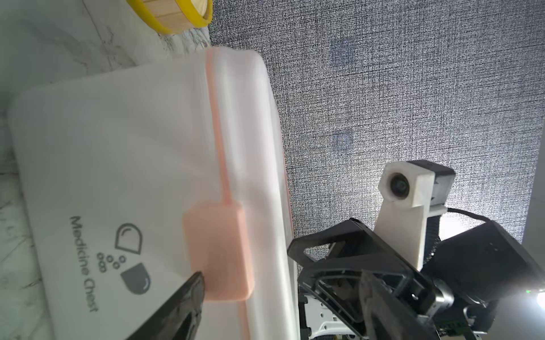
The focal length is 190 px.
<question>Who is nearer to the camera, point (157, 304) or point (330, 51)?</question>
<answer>Point (157, 304)</answer>
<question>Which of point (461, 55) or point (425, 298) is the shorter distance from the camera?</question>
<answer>Point (425, 298)</answer>
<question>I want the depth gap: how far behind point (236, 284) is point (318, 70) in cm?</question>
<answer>45.0 centimetres</answer>
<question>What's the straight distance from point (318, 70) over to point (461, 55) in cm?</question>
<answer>39.1 centimetres</answer>
